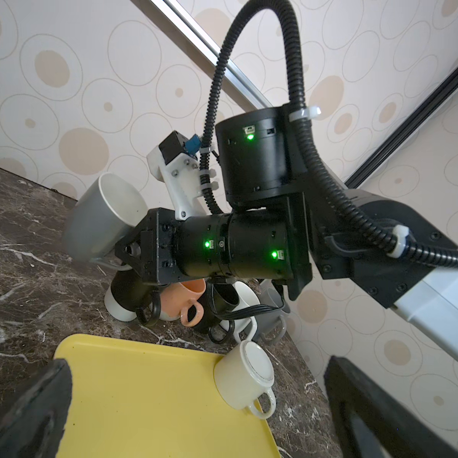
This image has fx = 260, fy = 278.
**Looking at the fingertips, which is closer: the white mug near (244, 371) or the yellow tray near (147, 407)? Use a full sentence.**
Looking at the white mug near (244, 371) and the yellow tray near (147, 407), the one closer to the robot's fingers is the yellow tray.

